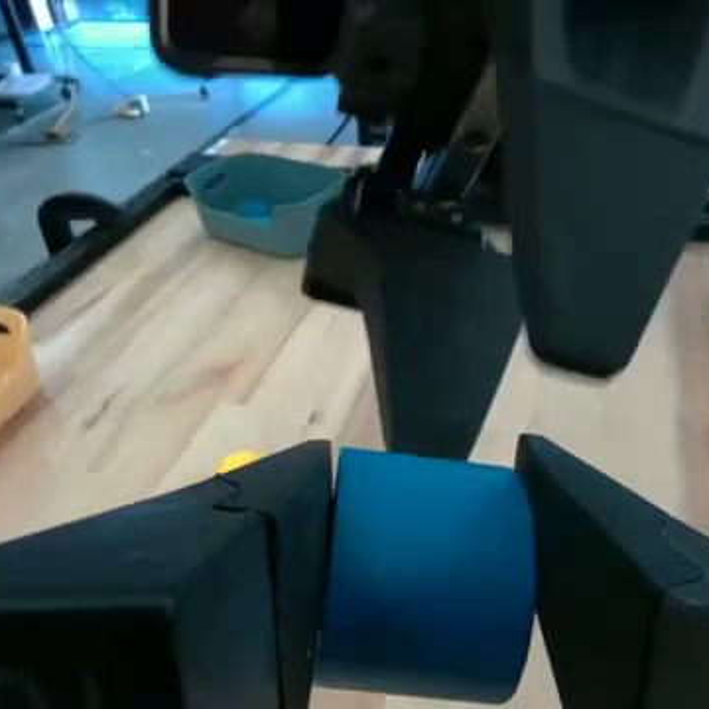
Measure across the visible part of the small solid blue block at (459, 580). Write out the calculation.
Actual size: about 2.8 cm
Endpoints: (332, 567), (531, 588)
Size in the image = sqrt((531 - 332)^2 + (588 - 567)^2) = 200 px
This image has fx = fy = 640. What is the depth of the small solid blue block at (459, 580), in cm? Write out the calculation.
Depth = focal length * actual size / size in the image = 640 * 2.8 / 200 = 9.0 cm
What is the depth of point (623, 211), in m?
0.08
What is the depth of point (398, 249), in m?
0.15
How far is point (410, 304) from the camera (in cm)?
14.5
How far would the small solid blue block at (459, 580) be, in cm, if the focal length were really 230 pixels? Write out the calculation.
Depth = focal length * actual size / size in the image = 230 * 2.8 / 200 = 3.2 cm
